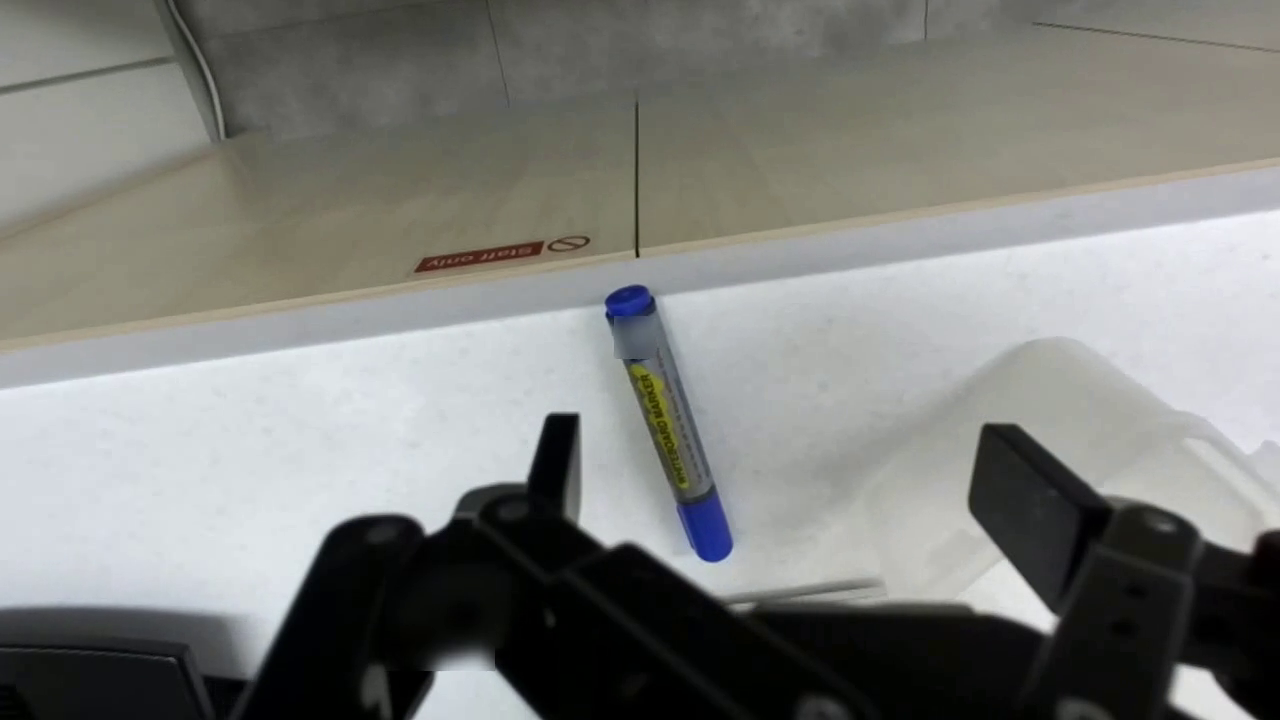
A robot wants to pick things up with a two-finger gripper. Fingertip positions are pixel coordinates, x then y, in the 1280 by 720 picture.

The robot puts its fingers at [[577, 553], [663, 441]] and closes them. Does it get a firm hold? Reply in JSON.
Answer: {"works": false, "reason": "finger_hits_object"}

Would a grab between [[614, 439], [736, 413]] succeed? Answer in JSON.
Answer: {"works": true}

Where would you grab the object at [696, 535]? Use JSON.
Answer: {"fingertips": [[627, 437], [721, 412]]}

